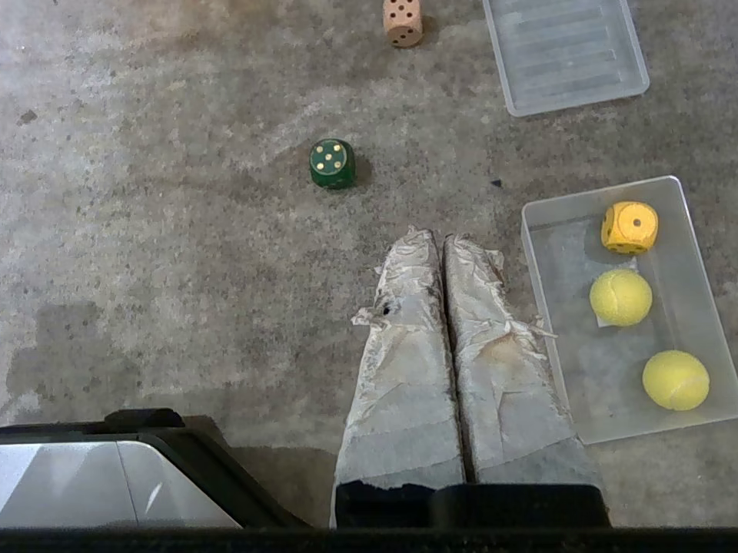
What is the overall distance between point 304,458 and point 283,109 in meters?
0.47

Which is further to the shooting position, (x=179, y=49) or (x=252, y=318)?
(x=179, y=49)

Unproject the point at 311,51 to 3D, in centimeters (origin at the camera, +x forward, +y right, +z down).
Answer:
(70.3, -8.3, -32.0)

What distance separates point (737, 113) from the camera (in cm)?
61.2

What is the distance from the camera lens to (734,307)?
22.56 inches

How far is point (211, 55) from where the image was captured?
0.72m

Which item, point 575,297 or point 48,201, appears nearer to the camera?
point 575,297

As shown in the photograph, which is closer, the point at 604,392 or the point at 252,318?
the point at 604,392

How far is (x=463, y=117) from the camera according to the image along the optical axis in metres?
0.66

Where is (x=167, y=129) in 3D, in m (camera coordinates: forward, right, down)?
(0.709, -0.286, -0.209)

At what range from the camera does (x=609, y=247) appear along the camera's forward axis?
0.59 meters

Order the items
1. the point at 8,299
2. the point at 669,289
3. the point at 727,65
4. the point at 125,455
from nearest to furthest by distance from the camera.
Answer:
the point at 125,455 → the point at 669,289 → the point at 727,65 → the point at 8,299

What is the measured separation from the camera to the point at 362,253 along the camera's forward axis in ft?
2.11

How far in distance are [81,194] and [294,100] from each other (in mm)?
328

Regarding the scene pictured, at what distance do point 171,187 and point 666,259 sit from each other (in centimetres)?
65.3

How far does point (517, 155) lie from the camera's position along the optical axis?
2.095ft

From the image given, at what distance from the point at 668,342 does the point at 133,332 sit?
0.68 m

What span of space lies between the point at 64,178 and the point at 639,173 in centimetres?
79.0

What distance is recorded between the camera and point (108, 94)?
28.81 inches

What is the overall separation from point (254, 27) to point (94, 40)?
0.25 meters

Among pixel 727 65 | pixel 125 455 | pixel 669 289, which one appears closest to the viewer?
pixel 125 455

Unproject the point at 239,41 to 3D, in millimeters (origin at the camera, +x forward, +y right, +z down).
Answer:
(720, -189, -342)

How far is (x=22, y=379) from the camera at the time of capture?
67.4 centimetres
